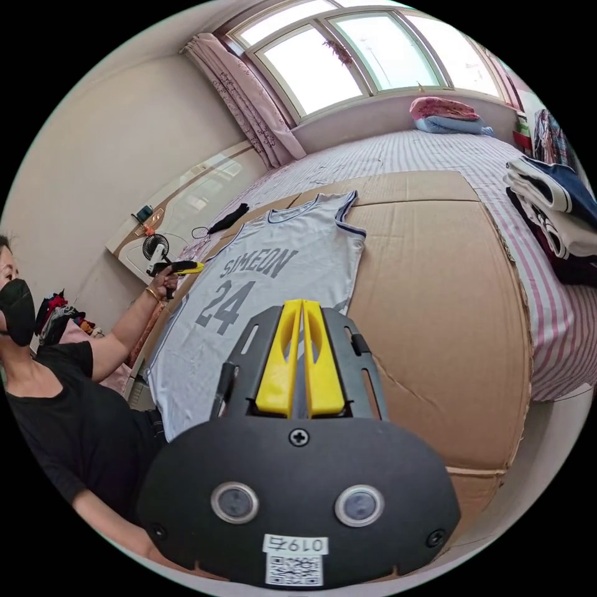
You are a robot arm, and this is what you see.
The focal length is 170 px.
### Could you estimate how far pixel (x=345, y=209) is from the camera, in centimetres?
44.4 centimetres from the camera.

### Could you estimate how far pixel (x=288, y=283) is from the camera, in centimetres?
36.7 centimetres from the camera.

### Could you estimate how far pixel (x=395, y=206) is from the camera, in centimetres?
37.4 centimetres from the camera.

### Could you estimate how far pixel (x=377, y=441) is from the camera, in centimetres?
4.1 centimetres from the camera.

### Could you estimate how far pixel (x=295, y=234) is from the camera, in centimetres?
49.6 centimetres from the camera.

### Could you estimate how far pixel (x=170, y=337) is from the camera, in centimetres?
52.4 centimetres from the camera.

